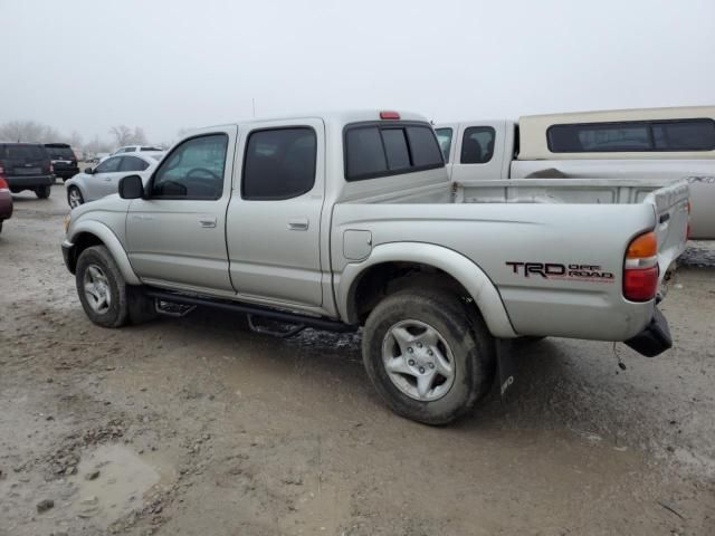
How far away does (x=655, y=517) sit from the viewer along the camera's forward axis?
265 centimetres

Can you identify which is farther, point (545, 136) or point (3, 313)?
point (545, 136)

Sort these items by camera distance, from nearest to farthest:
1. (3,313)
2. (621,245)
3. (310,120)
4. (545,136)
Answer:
(621,245), (310,120), (3,313), (545,136)

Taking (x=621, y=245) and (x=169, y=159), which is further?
(x=169, y=159)

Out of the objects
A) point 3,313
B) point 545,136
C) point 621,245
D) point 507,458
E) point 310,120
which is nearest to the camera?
point 621,245

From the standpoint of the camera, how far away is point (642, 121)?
7.62 meters

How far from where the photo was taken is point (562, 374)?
13.9 feet

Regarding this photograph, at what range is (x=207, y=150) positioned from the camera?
14.5ft

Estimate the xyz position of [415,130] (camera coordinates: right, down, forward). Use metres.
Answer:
(0.46, -1.11, 4.62)

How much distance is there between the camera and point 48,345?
495 centimetres

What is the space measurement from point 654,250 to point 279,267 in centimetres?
229

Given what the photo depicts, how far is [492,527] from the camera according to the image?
2.61m

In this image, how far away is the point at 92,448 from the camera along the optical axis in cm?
331

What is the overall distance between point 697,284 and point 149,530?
6.59 meters

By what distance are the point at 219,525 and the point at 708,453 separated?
2642mm

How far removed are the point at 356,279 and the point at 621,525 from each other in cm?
190

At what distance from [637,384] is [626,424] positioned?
65 cm

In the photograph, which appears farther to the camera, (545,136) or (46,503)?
(545,136)

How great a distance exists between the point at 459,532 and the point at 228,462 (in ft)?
4.27

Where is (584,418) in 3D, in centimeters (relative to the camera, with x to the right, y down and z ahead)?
(144, 95, 362)

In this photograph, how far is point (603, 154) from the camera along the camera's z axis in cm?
779

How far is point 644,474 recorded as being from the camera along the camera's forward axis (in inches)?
118

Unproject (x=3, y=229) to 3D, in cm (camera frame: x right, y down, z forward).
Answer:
(-726, -79, 1175)
